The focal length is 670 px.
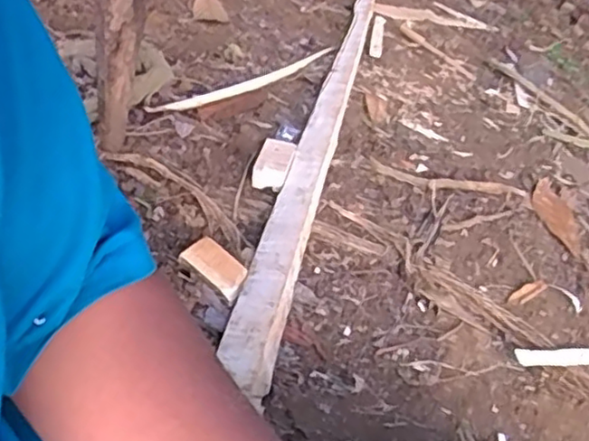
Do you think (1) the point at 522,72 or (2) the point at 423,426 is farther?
(1) the point at 522,72

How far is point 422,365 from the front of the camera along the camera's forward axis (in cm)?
77.2

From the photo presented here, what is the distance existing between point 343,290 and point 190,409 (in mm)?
565

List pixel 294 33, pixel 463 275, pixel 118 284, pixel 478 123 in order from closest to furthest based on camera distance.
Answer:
pixel 118 284, pixel 463 275, pixel 478 123, pixel 294 33

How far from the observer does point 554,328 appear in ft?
2.83

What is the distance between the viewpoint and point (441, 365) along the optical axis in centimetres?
77.4

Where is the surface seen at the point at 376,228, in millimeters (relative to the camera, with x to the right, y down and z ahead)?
(113, 11, 919)

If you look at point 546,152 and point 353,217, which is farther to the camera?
point 546,152

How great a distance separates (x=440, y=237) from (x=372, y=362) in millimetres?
238

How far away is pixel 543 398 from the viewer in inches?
30.61

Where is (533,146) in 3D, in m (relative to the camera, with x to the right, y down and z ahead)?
(0.435, -0.134, 1.217)

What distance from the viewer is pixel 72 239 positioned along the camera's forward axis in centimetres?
28.5

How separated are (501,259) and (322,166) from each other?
0.28 m

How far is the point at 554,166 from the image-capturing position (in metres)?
1.20

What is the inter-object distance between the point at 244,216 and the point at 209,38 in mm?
492

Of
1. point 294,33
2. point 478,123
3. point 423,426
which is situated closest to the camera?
point 423,426

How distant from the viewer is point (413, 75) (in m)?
1.33

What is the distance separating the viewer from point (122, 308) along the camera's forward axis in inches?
12.02

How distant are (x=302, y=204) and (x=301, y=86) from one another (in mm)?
378

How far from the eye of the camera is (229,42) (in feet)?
4.12

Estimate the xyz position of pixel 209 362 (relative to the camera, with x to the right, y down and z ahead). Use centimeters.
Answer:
(-3.9, 6.5, 30.6)

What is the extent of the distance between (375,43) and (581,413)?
87.0cm
